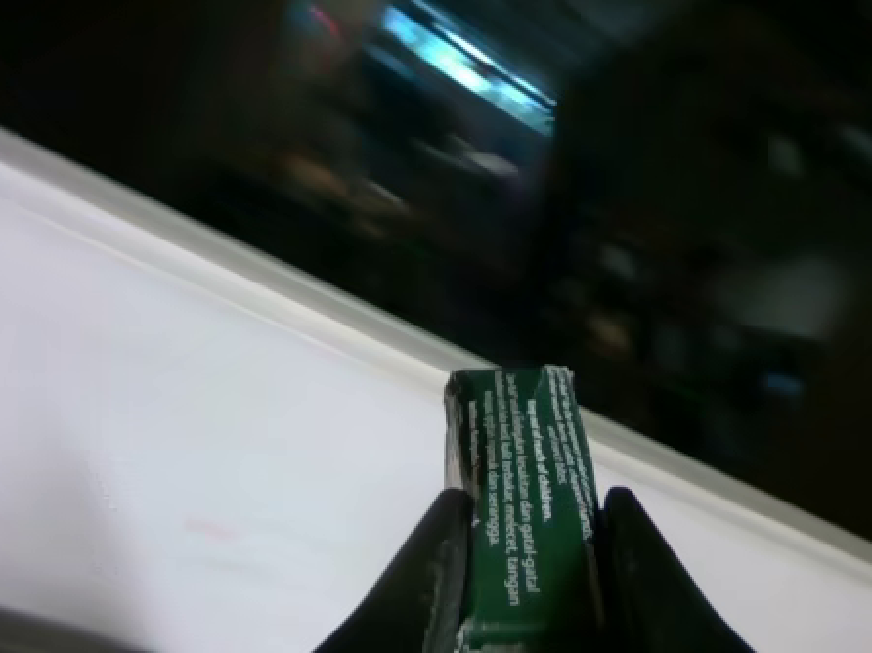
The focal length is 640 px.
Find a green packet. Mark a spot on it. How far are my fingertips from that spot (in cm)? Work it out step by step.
Where the fingertips would meet: at (516, 526), depth ≈ 9.5 cm
Green packet: at (511, 483), depth ≈ 8.3 cm
Ahead = object depth − fingertip depth = 8.3 − 9.5 = -1.2 cm
Right of the fingertips ≈ -0.1 cm
Down from the fingertips ≈ -1.0 cm
Distance = √(ahead² + right² + down²) = √((-1.2)² + (-0.1)² + (-1.0)²) = 1.6 cm
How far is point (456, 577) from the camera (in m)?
0.077
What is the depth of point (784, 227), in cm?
116.6
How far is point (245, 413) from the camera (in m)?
0.334
